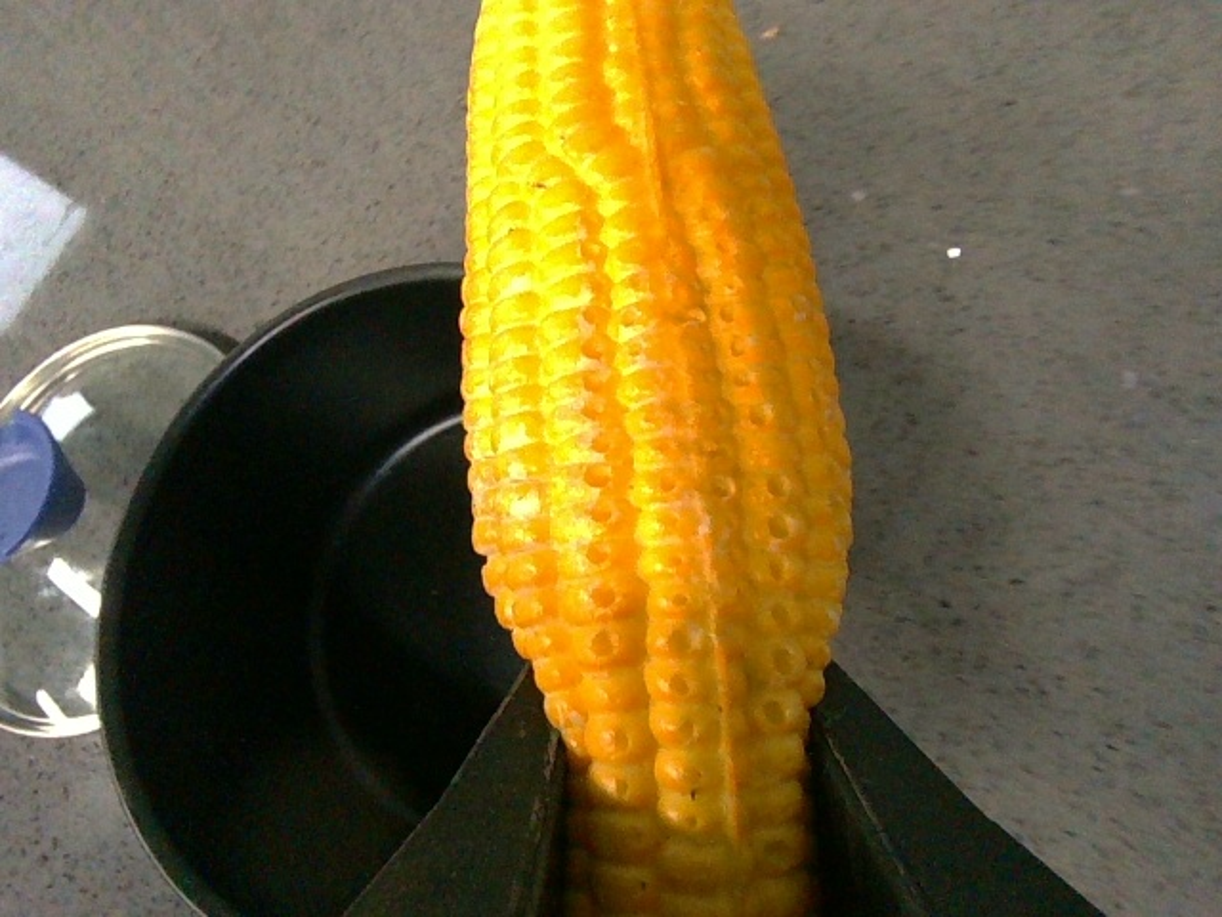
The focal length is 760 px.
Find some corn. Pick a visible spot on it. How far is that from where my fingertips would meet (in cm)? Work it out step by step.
Where the fingertips would meet: at (671, 638), depth ≈ 10.0 cm
Corn: at (659, 449), depth ≈ 7.5 cm
Forward = object depth − fingertip depth = 7.5 − 10.0 = -2.5 cm
Right of the fingertips ≈ -0.3 cm
Down from the fingertips ≈ -2.4 cm
Distance = √(forward² + right² + down²) = √((-2.5)² + (-0.3)² + (-2.4)²) = 3.5 cm
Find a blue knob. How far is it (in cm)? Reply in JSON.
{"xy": [41, 486], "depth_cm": 26.3}
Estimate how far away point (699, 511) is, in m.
0.07
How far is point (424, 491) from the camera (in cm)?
27.4
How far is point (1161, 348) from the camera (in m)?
0.23
